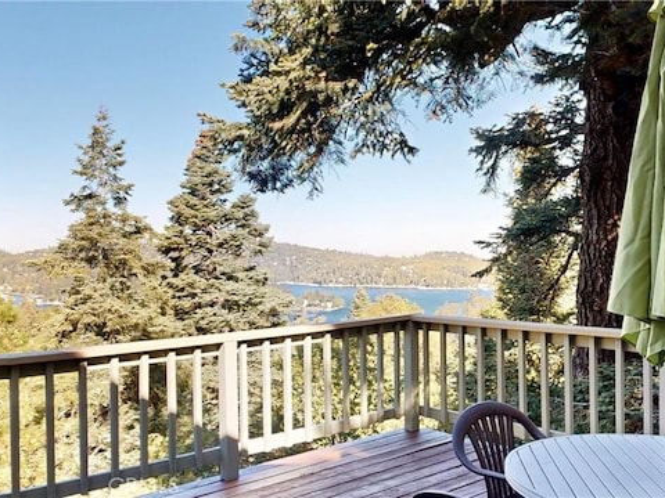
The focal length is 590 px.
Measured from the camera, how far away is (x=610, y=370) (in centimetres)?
622

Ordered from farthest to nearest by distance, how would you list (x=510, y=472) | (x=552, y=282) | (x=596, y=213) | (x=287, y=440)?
(x=552, y=282), (x=596, y=213), (x=287, y=440), (x=510, y=472)

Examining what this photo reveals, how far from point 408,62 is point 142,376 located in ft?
14.0

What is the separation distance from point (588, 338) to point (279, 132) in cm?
432

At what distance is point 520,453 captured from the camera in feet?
6.26

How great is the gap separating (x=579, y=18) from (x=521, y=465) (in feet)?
15.4

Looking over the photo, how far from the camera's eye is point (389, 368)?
34.4ft

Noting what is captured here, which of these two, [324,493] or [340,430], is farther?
[340,430]

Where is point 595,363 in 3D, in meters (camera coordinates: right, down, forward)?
(1.61, 0.70, 3.57)

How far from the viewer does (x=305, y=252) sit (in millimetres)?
12841

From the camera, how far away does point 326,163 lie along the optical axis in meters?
7.21

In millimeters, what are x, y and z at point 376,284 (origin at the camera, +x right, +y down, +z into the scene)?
(827, 667, 11178)

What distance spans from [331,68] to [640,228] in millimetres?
4935

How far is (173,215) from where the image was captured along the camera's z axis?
495 inches

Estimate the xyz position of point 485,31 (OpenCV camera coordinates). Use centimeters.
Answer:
(141, -201, 541)

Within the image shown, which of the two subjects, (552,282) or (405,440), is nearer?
(405,440)

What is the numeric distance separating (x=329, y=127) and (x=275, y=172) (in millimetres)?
1008

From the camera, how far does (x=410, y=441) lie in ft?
14.3

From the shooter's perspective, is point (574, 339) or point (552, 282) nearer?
point (574, 339)

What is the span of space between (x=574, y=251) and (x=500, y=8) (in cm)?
379

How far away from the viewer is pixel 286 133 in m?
6.81

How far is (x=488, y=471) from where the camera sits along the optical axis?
6.71 feet

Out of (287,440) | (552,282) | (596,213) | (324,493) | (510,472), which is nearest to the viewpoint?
(510,472)
